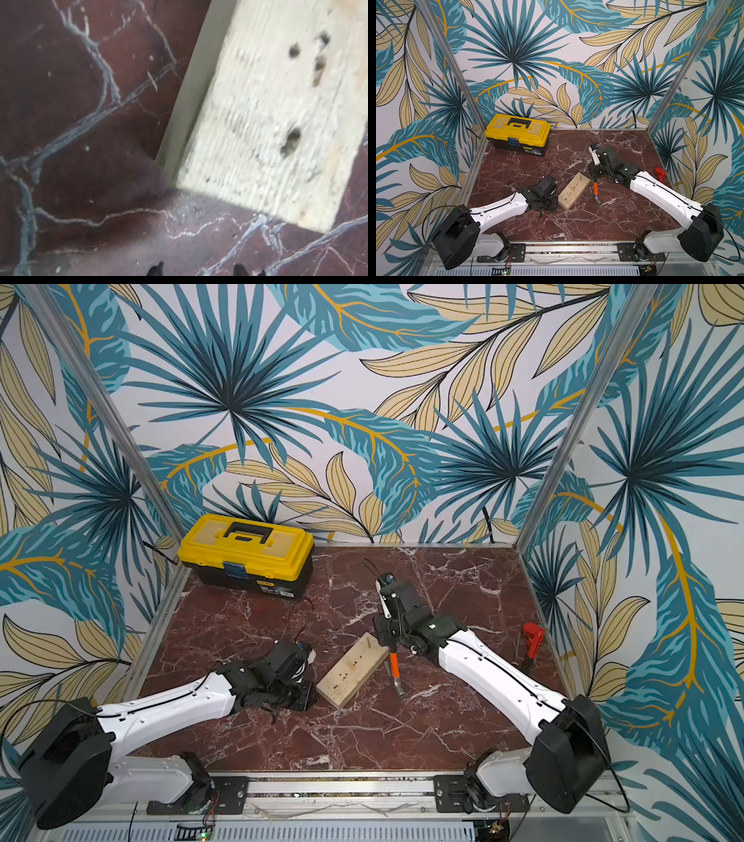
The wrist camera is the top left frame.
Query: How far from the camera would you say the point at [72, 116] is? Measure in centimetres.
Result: 11.9 cm
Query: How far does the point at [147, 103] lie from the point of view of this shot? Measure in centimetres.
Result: 12.8 cm
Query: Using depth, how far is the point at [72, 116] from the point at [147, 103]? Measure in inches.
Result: 1.3 in
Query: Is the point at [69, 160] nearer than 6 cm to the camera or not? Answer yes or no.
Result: no
